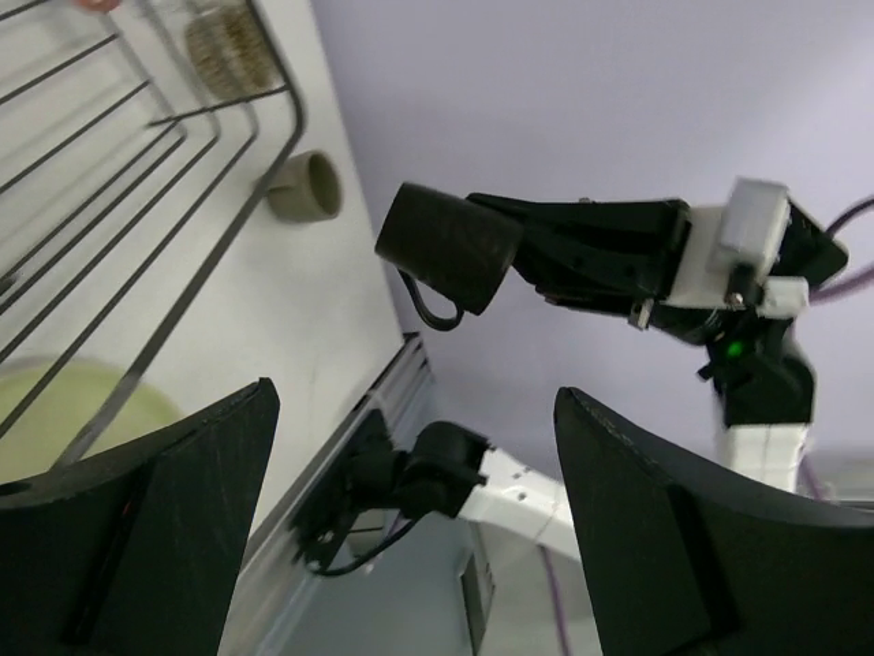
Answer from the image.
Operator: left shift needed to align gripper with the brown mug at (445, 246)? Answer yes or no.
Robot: no
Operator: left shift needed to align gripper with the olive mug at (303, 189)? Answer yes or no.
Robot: yes
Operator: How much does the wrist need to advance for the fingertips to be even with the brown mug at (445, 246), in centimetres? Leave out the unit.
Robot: 16.0
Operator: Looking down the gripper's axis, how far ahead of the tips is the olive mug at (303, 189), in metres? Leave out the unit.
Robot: 0.323
